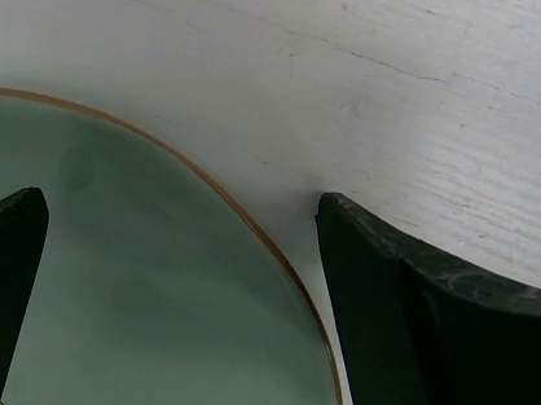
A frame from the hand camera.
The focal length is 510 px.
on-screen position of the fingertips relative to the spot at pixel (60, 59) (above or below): Below.
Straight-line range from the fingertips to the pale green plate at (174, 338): 5.6cm.
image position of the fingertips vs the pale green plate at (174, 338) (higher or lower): Higher.
